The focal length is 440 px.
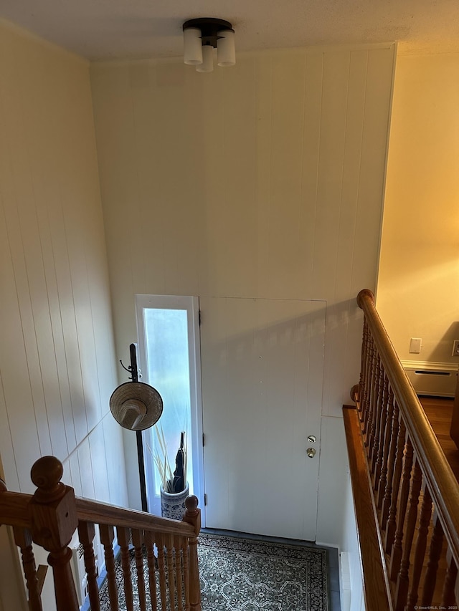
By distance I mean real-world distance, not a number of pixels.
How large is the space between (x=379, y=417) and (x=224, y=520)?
79.0 inches

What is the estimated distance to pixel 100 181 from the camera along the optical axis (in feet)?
9.50

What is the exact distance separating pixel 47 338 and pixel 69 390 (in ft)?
1.30

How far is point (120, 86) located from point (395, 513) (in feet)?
8.78

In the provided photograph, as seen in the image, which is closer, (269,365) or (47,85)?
(47,85)

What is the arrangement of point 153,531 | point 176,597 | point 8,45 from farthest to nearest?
point 176,597, point 8,45, point 153,531

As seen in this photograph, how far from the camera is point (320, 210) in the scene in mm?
2711

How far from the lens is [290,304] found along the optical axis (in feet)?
9.52

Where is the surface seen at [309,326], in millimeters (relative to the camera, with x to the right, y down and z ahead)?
(525, 141, 2912)

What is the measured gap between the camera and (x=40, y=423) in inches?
90.0

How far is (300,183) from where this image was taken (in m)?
2.69

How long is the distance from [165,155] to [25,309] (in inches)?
51.1

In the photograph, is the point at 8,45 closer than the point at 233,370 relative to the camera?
Yes

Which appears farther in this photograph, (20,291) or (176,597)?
(176,597)

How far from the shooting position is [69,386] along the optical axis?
2574mm

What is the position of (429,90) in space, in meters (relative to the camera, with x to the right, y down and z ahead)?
(1.20, -1.29, 2.66)

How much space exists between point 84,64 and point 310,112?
1.37 m

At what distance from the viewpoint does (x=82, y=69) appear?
103 inches

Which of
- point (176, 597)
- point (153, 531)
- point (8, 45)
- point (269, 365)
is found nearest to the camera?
point (153, 531)

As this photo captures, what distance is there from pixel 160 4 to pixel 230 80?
83cm

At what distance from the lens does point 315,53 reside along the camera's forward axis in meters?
2.47

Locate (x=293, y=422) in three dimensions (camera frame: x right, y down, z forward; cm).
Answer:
(45, 83, 312)

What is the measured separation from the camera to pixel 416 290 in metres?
3.02
